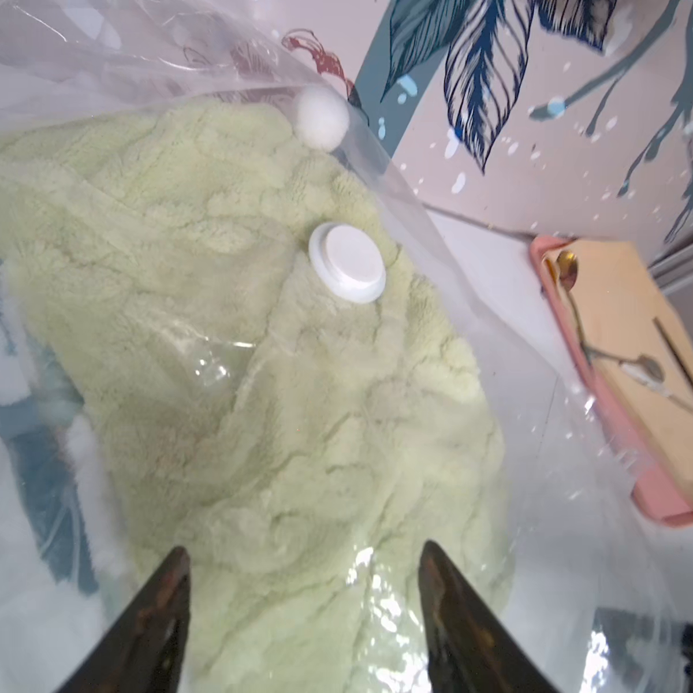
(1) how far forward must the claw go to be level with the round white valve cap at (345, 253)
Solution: 15.7 cm
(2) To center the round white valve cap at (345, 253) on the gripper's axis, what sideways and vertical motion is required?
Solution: right: 2.5 cm and up: 2.8 cm
